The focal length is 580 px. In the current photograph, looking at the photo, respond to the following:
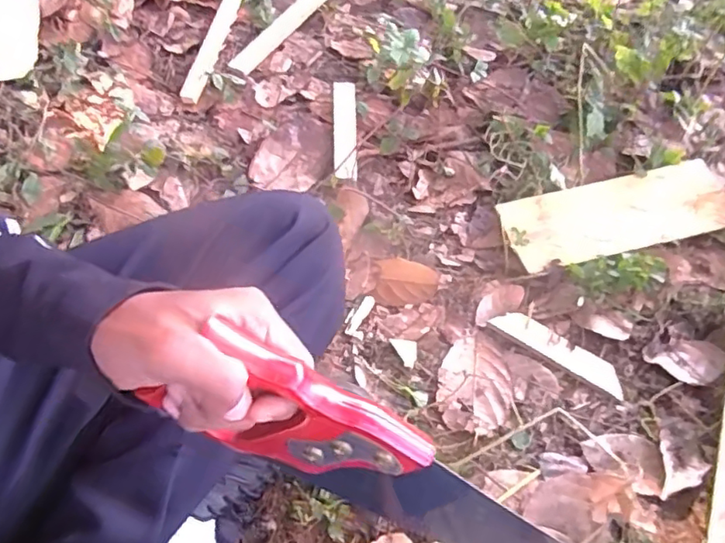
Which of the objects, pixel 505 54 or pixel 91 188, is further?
pixel 505 54

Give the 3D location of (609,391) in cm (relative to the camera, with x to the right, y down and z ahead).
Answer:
(27.4, 13.3, 64.6)

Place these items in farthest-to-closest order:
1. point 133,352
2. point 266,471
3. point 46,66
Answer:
1. point 46,66
2. point 266,471
3. point 133,352

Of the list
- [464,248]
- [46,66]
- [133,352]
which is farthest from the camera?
[46,66]

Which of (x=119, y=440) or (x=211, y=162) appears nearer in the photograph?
(x=119, y=440)

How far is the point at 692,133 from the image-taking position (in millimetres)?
861

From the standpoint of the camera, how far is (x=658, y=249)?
73.5 centimetres

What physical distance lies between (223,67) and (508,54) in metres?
0.46

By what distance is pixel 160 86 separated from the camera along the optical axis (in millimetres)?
900

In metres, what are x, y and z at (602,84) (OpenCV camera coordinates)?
(0.353, -0.277, 0.858)

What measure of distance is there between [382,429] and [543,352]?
424mm

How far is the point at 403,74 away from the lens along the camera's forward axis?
33.03 inches

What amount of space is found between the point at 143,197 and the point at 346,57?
422mm

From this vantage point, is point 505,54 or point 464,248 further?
point 505,54

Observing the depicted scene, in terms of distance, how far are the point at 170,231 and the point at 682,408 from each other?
566mm

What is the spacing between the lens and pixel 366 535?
56.4cm

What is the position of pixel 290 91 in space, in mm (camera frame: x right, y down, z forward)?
(-114, -286, 915)

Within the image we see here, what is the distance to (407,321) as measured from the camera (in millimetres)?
702

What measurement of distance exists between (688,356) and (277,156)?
1.912 feet

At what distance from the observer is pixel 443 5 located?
3.380 ft

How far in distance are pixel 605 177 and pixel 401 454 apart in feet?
2.12

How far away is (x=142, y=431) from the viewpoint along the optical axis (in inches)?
17.27

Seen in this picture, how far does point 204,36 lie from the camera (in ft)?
3.24
